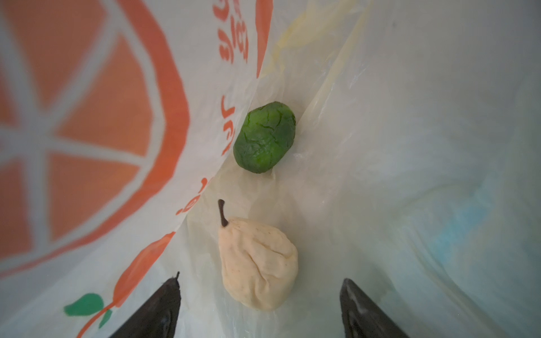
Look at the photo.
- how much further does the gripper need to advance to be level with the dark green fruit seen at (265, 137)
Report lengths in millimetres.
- 134 millimetres
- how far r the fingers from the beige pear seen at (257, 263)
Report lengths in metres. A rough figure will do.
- 0.09 metres
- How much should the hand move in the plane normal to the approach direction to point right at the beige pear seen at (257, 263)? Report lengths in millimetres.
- 8 millimetres left and 63 millimetres down
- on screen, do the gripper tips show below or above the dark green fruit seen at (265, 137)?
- below
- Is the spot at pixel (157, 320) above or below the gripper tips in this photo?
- below
